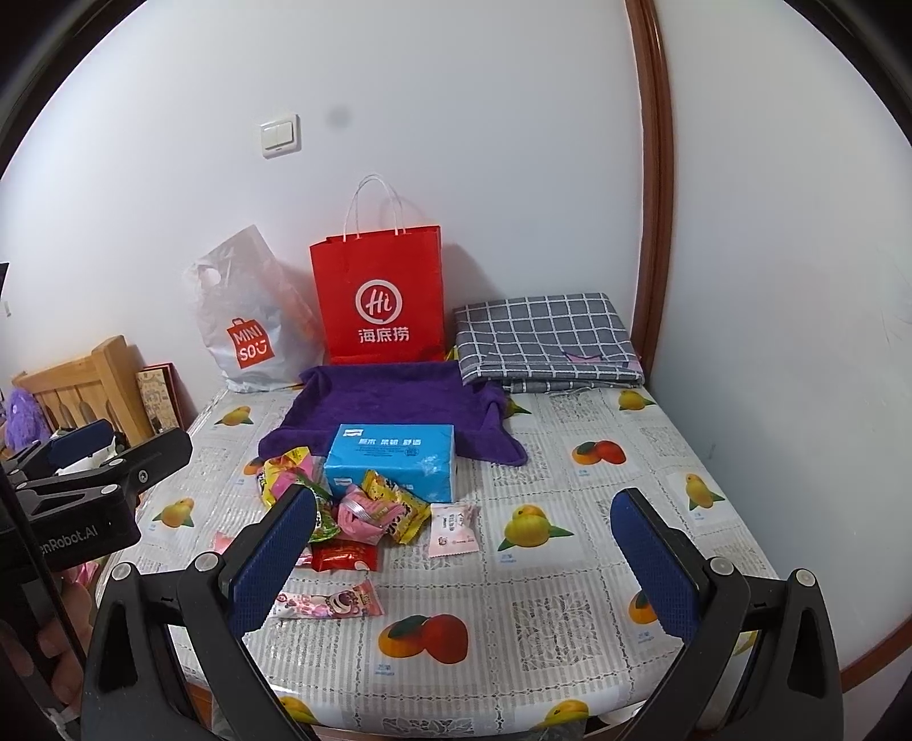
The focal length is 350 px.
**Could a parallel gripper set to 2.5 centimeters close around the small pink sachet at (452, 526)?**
nope

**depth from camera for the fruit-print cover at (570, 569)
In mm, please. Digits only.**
323

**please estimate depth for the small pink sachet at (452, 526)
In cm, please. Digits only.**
36.2

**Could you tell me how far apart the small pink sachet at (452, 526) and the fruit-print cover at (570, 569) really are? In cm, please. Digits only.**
13.6

